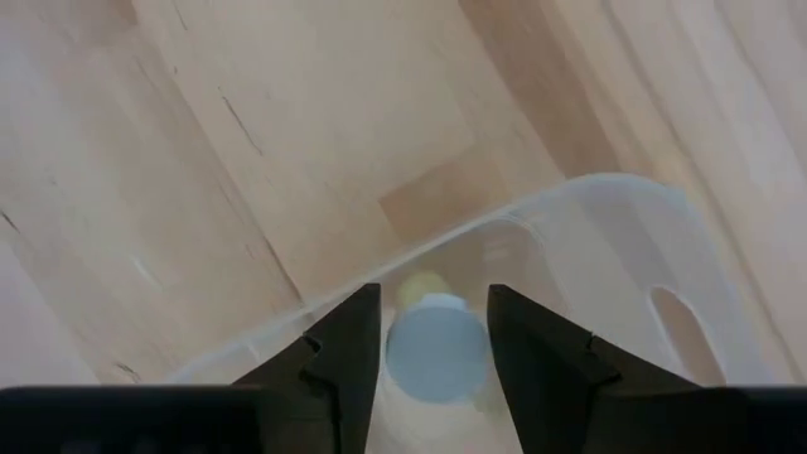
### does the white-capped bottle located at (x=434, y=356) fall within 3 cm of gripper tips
yes

